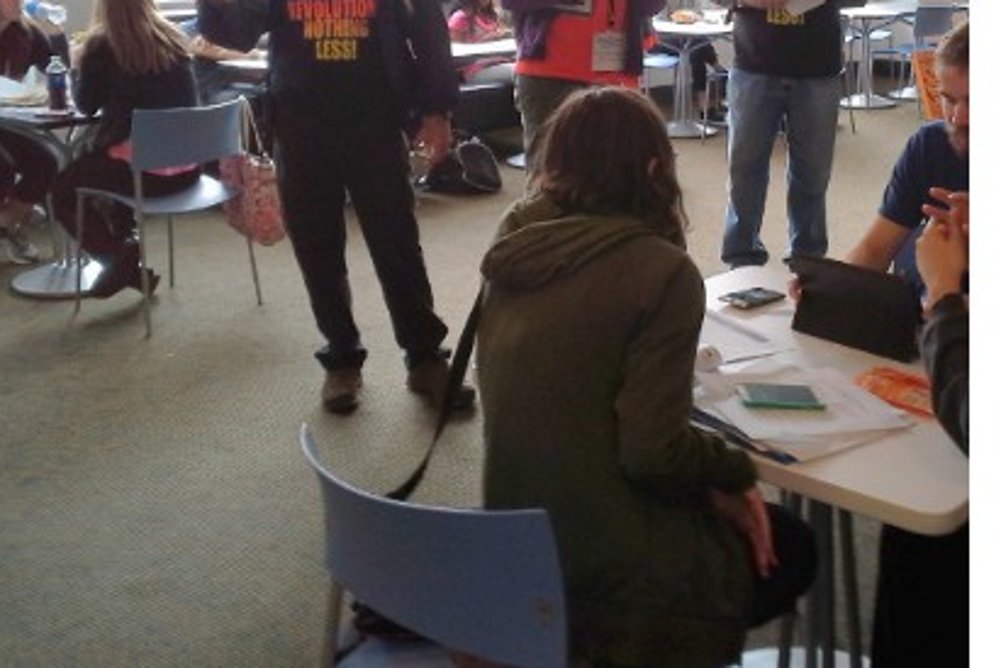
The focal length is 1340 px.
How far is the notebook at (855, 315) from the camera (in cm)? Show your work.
Opposite edges: (796, 284), (921, 315)
Real size across the line of sight ≈ 19.0 cm
Size in the image = √((921 - 796)² + (315 - 284)²) = 129 px
Depth = focal length · real size / size in the image = 1340 · 19.0 / 129 = 197.4 cm
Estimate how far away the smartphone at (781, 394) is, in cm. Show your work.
Opposite edges: (738, 393), (819, 398)
Real size across the line of sight ≈ 10.6 cm
Size in the image = √((819 - 738)² + (398 - 393)²) = 81 px
Depth = focal length · real size / size in the image = 1340 · 10.6 / 81 = 175.4 cm
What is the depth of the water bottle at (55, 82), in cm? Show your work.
Opposite edges: (56, 55), (58, 110)
Real size across the line of sight ≈ 19.6 cm
Size in the image = √((58 - 56)² + (110 - 55)²) = 55 px
Depth = focal length · real size / size in the image = 1340 · 19.6 / 55 = 477.5 cm
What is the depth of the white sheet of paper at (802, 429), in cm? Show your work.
Opposite edges: (692, 417), (912, 418)
Real size across the line of sight ≈ 28.0 cm
Size in the image = √((912 - 692)² + (418 - 417)²) = 220 px
Depth = focal length · real size / size in the image = 1340 · 28.0 / 220 = 170.5 cm
